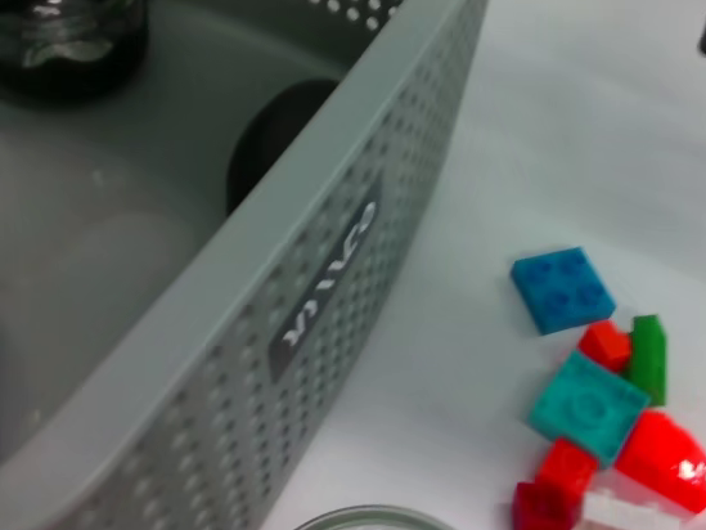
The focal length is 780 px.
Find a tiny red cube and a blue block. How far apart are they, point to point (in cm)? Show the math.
Tiny red cube: pixel (605, 342), depth ≈ 28.8 cm
Blue block: pixel (563, 293), depth ≈ 30.2 cm
Gap in the image plane ≈ 2.1 cm
Depth gap = 30.2 − 28.8 = 1.4 cm
Distance = √(gap in the image plane² + depth gap²) = √(2.1² + 1.4²) = 2.5 cm
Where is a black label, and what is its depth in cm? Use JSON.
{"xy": [304, 317], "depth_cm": 17.8}
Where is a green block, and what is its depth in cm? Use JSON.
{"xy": [644, 372], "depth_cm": 28.3}
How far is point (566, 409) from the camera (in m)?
0.274
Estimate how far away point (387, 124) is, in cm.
18.1
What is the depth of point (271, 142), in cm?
27.1
